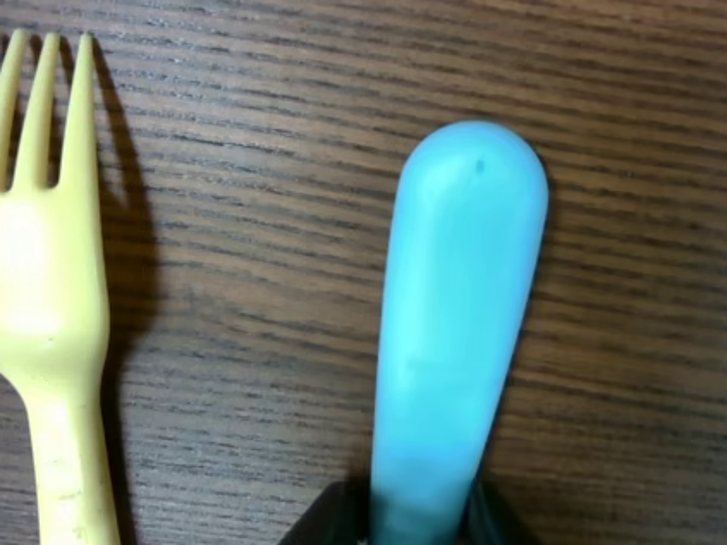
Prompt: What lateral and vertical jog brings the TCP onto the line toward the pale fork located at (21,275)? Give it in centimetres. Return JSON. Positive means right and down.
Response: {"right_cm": -6.0, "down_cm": -4.0}

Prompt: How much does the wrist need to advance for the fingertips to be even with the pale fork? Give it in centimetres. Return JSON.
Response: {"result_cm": 0.8}

